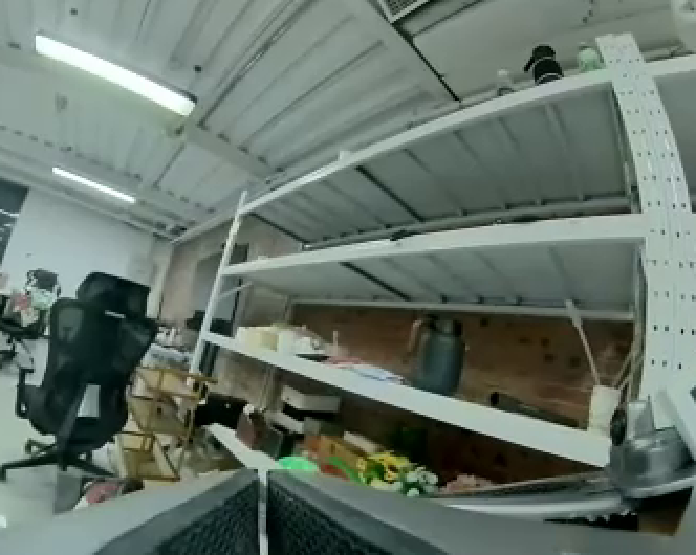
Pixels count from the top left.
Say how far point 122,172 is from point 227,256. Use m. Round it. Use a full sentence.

The distance from point 122,172 to point 227,256 is 3.31 m.

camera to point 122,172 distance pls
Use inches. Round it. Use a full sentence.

In this image, the depth of point 122,172 is roughly 146 in.

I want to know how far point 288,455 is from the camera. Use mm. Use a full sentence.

Measured from the camera, point 288,455 is 1130 mm away.

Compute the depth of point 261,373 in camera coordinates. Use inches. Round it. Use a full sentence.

The distance from the camera to point 261,373 is 91 in.

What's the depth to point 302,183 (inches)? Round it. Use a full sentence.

From where the picture was taken, point 302,183 is about 60 in away.

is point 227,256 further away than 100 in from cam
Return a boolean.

False

